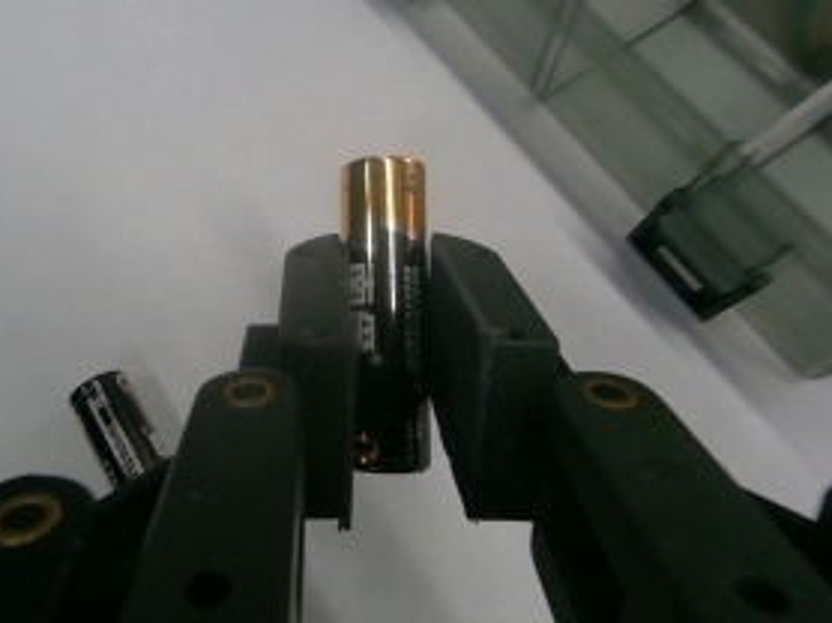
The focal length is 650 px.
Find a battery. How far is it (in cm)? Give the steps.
Position in the image: (115, 429)
Endpoints: (91, 438), (142, 413)
Span in the image = √((142 − 91)² + (438 − 413)²) = 57 px
Real span ≈ 1.3 cm
Depth = focal length × real span ÷ span in the image = 650 × 1.3 ÷ 57 = 14.8 cm
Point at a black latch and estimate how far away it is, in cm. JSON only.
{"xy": [698, 265], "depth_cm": 14.2}
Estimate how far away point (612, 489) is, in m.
0.06
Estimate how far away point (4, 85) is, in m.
0.20
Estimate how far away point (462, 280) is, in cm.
8.6
